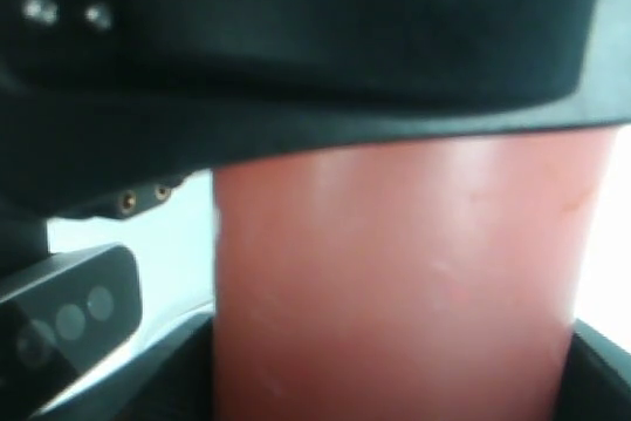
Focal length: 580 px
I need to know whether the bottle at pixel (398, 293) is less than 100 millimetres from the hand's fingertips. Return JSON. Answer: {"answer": true}
